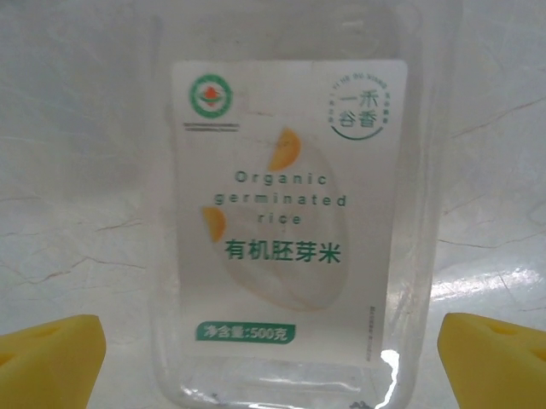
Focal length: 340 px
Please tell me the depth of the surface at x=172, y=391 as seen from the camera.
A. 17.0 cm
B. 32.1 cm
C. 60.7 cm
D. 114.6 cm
A. 17.0 cm
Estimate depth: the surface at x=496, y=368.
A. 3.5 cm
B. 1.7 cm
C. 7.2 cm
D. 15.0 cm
C. 7.2 cm
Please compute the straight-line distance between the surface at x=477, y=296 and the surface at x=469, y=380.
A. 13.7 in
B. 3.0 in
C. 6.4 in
B. 3.0 in
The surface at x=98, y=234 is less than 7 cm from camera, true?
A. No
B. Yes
A. No
